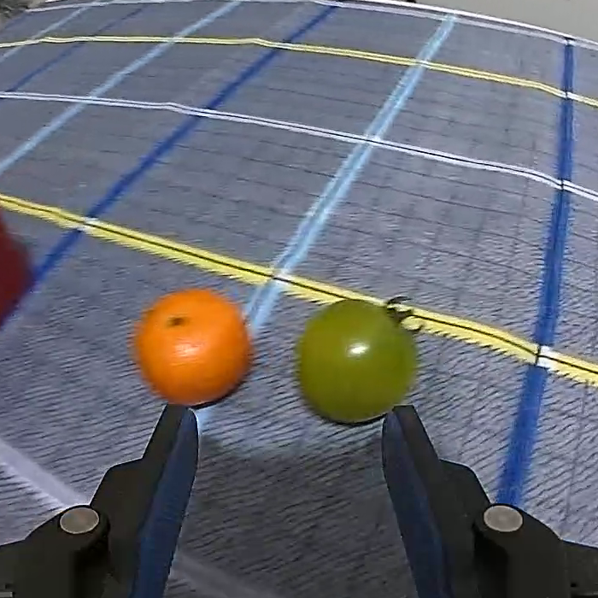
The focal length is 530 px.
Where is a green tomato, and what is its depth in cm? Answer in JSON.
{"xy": [355, 353], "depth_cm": 14.3}
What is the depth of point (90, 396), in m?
0.175
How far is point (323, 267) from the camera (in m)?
0.207
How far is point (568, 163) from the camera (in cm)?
24.3
